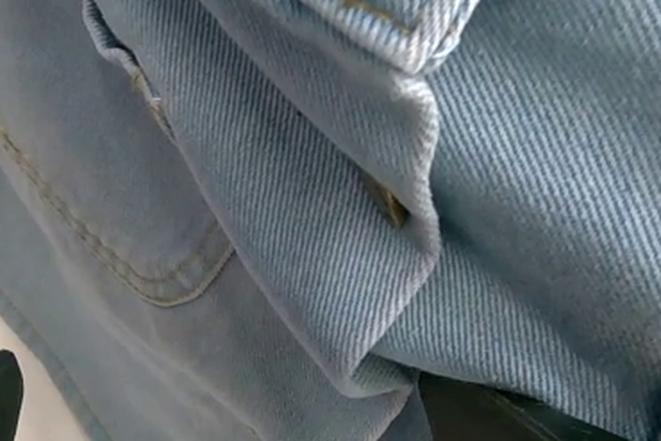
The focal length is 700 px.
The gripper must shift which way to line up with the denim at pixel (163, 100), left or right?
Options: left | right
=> left
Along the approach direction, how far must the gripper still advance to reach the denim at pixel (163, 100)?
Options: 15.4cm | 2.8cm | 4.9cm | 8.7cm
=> 2.8cm
